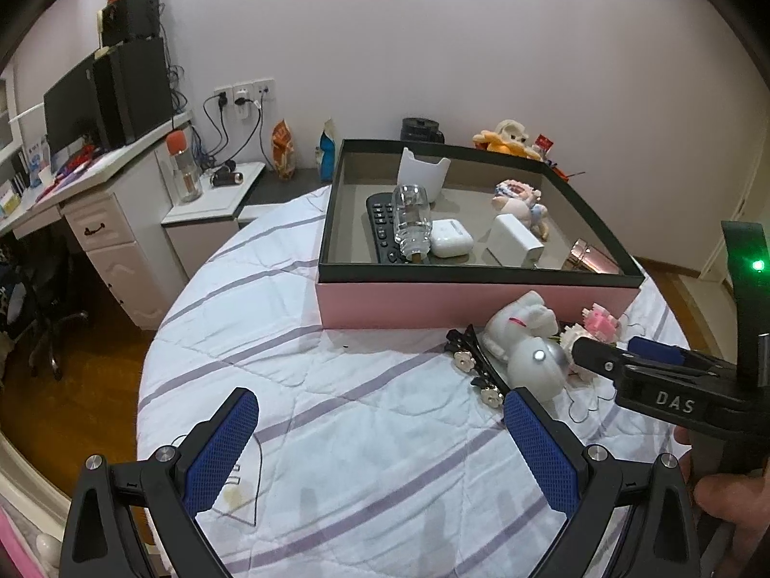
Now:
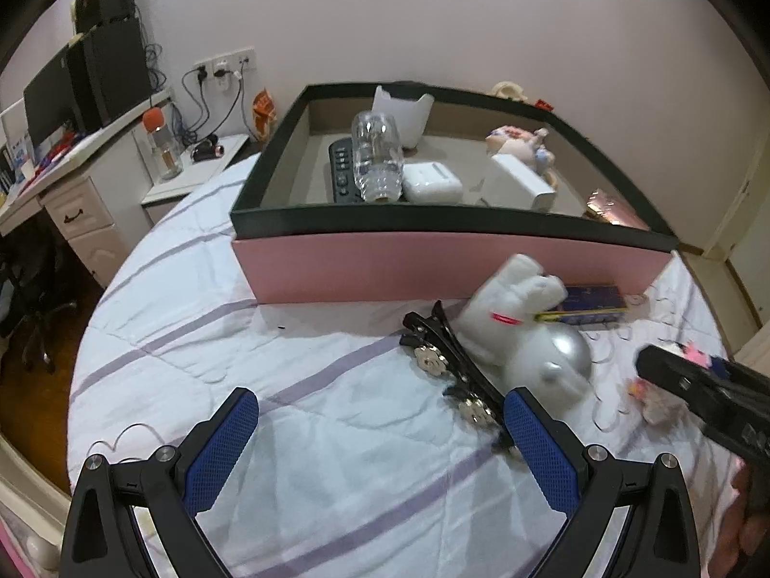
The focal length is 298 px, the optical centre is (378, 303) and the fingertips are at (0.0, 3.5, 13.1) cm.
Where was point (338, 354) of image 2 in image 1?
[390, 364]
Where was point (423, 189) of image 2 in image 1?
[443, 243]
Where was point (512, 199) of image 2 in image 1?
[510, 251]
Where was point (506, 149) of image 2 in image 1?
[508, 208]
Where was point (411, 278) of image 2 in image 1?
[440, 313]
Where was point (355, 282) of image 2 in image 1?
[398, 316]
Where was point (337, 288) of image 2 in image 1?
[387, 318]
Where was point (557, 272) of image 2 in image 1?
[548, 306]
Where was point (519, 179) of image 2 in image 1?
[516, 236]
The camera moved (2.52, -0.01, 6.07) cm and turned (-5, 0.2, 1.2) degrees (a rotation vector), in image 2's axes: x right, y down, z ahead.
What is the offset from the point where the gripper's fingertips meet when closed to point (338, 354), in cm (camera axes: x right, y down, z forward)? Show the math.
Same point in image 1: (390, 364)
Lens distortion: small
Corrected for the turn = (390, 364) rotated by (5, -0.2, -1.2) degrees = (390, 337)
Shift in x = 390 - 338 = 52 px
Pixels from centre = 390 - 378 = 12 px
Depth = (focal length * move right - pixels from centre * move ahead) / shift = (298 * 2.52 - 12 * 6.07) / 52 = (750.96 - 72.84) / 52 = 678.12 / 52 = 13.0 cm
Right of the camera = (x - centre x) * depth / focal length = (338 - 378) * 13.0 / 298 = -1.7 cm
Down from the camera = (y - centre y) * depth / focal length = (354 - 303) * 13.0 / 298 = 2.2 cm
From the fingertips = (right, down, depth) - fingertips = (-1.7, 2.2, 13.0) - (0.0, 3.5, 13.1) = (-1.7, -1.3, -0.1) cm
Would closing now pinch that exact spot? maybe
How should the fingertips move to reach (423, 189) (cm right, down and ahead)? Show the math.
Same point in image 1: (443, 243)
Lens distortion: too large to triangulate
Depth by eye: about 18.3 cm
Right of the camera: about 2.9 cm
Down from the camera: about -7.5 cm
From the fingertips = (right, down, depth) - fingertips = (2.9, -7.5, 18.3) - (0.0, 3.5, 13.1) = (2.9, -11.0, 5.2) cm
Would closing now pinch that exact spot? no
